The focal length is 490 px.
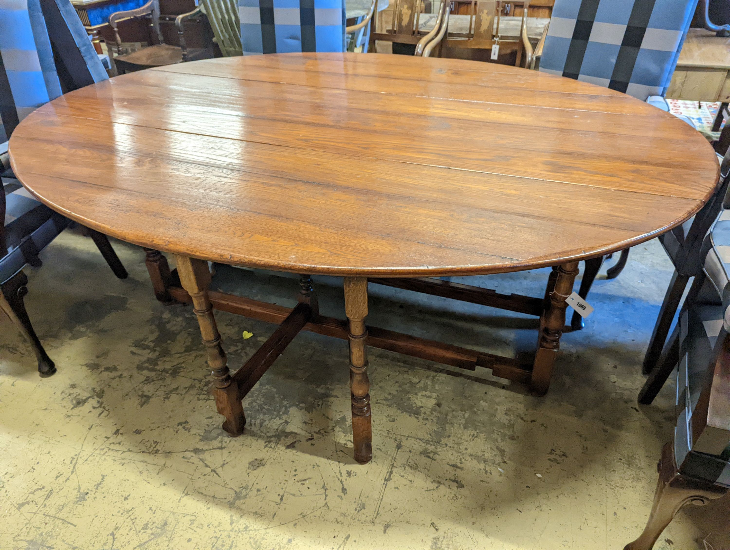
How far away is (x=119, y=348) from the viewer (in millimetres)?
1645

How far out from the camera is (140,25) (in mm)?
4164

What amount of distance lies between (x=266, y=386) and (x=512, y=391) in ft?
2.45

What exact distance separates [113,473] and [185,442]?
0.18 m

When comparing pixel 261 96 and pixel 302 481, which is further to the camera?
pixel 261 96

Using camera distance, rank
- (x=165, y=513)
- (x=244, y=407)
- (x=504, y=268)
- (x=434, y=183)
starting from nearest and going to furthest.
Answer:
(x=504, y=268) → (x=434, y=183) → (x=165, y=513) → (x=244, y=407)

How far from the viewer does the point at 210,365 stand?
1.20m

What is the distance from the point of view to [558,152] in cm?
109

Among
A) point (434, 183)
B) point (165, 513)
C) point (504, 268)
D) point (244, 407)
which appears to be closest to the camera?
point (504, 268)

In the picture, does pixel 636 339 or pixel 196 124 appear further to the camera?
pixel 636 339

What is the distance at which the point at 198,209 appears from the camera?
0.90 meters

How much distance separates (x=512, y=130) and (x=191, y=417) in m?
1.17

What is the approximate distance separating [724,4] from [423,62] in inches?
69.8

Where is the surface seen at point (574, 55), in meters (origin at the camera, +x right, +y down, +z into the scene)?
(0.76, -0.80, 1.79)

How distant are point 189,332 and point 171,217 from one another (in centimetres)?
92

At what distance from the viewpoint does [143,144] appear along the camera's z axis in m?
1.15

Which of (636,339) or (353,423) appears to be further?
(636,339)

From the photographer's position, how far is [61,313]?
180 cm

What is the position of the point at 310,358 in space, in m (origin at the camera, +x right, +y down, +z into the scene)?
(-0.18, 0.27, 1.60)

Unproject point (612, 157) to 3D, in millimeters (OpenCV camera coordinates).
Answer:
(535, -253, 1059)

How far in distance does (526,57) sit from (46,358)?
2.78 m

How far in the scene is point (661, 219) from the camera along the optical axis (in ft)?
2.77

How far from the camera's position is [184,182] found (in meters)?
0.98
